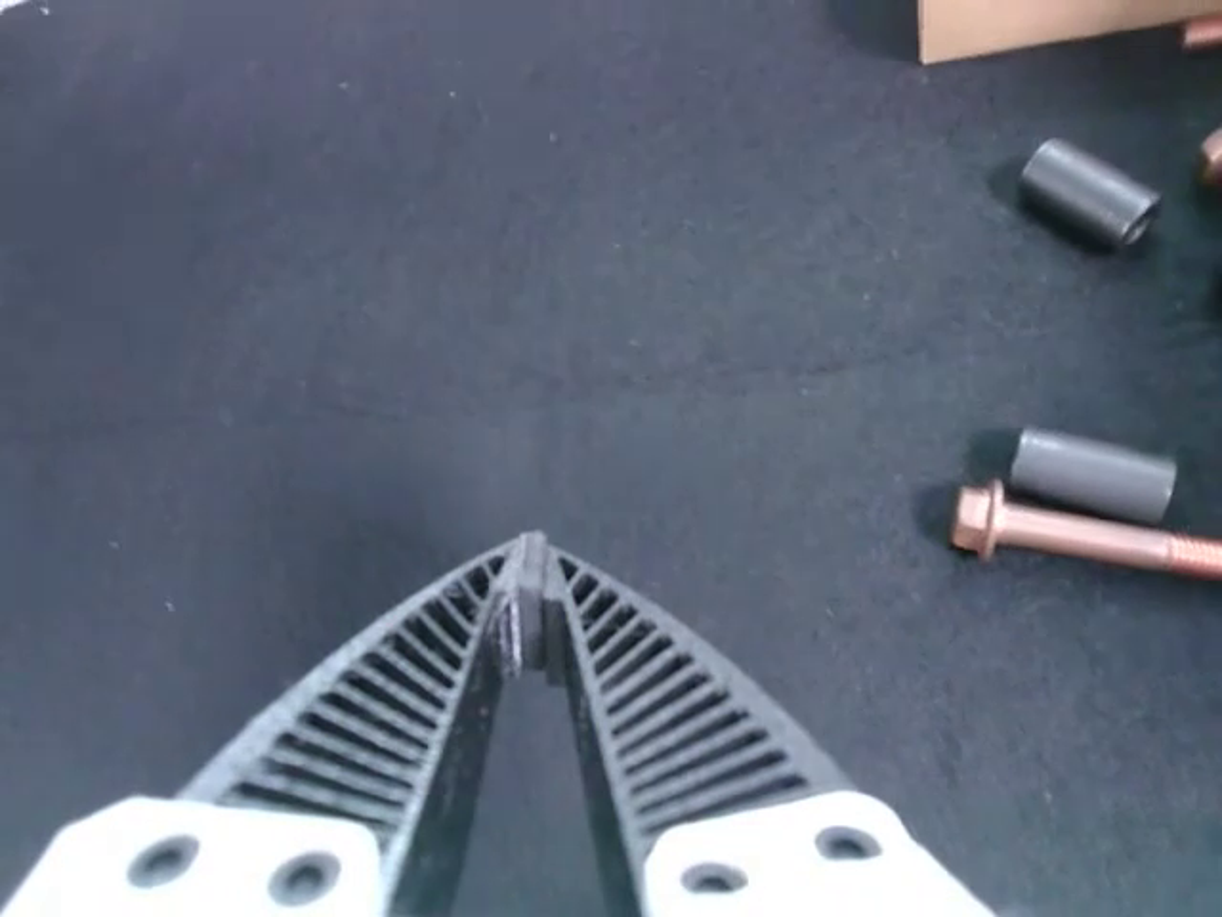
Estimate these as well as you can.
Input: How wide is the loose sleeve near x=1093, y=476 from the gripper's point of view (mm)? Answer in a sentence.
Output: A grasp on the loose sleeve near x=1093, y=476 requires a jaw opening of about 18 millimetres.
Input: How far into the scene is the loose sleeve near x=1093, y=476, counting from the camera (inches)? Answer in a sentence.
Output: The range from the camera to the loose sleeve near x=1093, y=476 is 8.3 inches.
